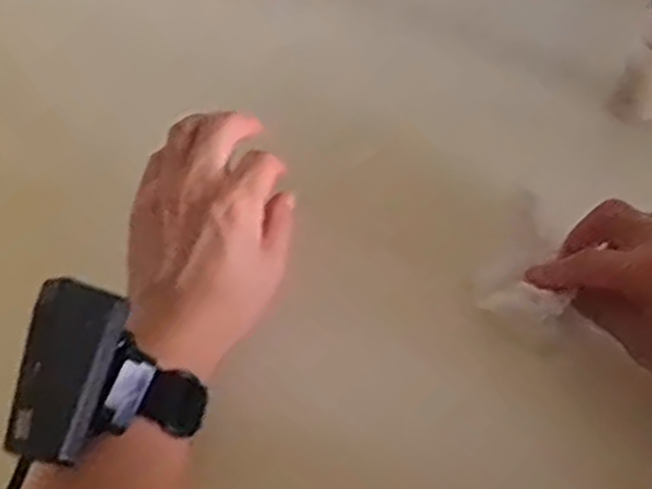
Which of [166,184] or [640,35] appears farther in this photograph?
[640,35]

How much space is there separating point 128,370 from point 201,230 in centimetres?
7.6

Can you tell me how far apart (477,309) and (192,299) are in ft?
0.505

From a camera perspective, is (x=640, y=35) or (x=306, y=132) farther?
(x=306, y=132)

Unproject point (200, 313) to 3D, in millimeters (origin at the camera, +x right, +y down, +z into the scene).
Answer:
(-58, 32, 363)

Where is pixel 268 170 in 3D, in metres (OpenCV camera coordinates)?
(-0.028, -0.036, 0.388)

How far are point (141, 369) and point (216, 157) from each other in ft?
0.375

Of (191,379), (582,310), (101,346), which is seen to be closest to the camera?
(101,346)

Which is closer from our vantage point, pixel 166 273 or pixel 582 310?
pixel 166 273

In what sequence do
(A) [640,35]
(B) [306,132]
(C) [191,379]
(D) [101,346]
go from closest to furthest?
(D) [101,346], (C) [191,379], (A) [640,35], (B) [306,132]

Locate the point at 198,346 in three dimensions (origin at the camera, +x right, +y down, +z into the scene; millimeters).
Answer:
(-59, 47, 362)

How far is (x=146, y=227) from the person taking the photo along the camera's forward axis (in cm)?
36.6

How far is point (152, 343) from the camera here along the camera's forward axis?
357 mm

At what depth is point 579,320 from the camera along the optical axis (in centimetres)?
43.0

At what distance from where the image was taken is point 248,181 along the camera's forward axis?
37.1 centimetres

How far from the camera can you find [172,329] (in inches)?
14.16

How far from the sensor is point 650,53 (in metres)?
0.501

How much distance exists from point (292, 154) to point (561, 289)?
416mm

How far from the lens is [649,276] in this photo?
0.390 m

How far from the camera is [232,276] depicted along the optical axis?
366mm

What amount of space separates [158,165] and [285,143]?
1.320 feet

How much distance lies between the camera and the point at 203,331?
0.363 meters

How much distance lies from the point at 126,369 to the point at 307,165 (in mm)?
495
